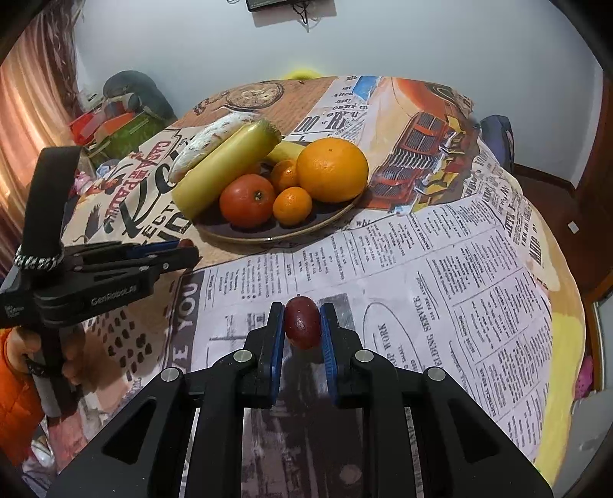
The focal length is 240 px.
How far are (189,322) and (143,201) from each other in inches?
9.14

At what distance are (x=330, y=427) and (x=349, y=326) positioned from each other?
0.067 m

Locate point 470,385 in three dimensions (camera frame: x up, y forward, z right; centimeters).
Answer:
(-8.2, 10.2, 10.7)

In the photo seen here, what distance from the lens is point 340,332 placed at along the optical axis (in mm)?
91

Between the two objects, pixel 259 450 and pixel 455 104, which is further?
pixel 455 104

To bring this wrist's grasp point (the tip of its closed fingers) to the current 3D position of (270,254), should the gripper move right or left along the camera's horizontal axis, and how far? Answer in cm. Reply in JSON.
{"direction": "left", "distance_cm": 2.4}

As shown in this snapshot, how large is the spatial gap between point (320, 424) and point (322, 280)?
0.329ft

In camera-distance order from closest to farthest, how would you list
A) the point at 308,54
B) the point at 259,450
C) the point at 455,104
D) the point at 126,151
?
the point at 259,450 → the point at 455,104 → the point at 308,54 → the point at 126,151

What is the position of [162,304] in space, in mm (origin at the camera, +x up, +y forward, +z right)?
(-44, 177, -118)

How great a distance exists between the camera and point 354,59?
2.832ft

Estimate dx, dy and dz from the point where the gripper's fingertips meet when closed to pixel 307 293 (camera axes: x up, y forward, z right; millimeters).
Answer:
(8, 38, 4)

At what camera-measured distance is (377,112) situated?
12.56 inches

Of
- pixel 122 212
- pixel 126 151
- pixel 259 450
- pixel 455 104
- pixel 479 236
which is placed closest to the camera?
pixel 259 450

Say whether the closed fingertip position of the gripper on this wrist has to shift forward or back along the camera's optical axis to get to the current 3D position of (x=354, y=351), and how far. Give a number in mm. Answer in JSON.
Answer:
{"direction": "back", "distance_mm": 49}

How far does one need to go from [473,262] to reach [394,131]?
219 mm

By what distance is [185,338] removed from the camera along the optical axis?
0.154 meters

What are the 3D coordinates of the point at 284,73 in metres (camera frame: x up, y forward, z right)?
(0.955, 0.987, -0.081)

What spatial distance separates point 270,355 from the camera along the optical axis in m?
0.078

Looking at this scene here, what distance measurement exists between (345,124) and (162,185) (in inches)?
11.66

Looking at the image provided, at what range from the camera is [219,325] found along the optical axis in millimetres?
159

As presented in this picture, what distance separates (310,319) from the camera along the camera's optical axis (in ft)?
0.342

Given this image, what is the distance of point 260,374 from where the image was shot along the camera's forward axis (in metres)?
0.071

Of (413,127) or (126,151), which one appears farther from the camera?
(126,151)

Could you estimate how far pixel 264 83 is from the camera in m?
0.479

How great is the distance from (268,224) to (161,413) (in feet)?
0.577

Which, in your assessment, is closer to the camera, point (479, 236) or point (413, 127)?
point (479, 236)

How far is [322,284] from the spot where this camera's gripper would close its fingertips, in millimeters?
46
